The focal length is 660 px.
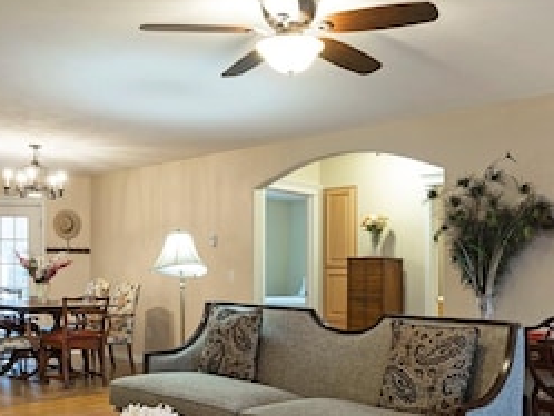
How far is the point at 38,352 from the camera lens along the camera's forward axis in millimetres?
6745

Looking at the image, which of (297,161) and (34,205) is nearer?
(297,161)

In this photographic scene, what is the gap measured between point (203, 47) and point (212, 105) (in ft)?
4.48

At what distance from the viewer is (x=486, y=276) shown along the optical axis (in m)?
4.86

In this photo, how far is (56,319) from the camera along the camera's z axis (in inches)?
275

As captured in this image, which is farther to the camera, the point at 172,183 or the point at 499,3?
the point at 172,183

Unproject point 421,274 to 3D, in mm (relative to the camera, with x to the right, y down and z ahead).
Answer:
(1686, 801, 7730)

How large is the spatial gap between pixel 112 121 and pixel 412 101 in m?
2.55

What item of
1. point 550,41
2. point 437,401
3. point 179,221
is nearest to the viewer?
point 437,401

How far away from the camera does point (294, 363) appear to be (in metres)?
4.07

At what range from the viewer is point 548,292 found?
15.7 ft

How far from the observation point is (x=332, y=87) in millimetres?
4727

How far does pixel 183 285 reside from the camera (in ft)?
23.2

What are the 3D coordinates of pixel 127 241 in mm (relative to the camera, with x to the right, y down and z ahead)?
(-1992, 469, 8815)

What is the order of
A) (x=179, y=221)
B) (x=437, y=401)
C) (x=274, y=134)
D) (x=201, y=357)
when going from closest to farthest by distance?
1. (x=437, y=401)
2. (x=201, y=357)
3. (x=274, y=134)
4. (x=179, y=221)

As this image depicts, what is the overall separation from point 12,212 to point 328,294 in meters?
4.56

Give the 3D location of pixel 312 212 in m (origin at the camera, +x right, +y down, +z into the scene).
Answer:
(0.47, 0.09, 8.82)

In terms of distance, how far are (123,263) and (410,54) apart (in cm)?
589

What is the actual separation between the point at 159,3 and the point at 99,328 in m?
4.68

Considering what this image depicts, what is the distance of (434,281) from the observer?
25.2 feet

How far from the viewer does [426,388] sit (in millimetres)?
3240

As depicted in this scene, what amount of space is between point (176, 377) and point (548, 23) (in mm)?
2930

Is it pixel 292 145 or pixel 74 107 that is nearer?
pixel 74 107
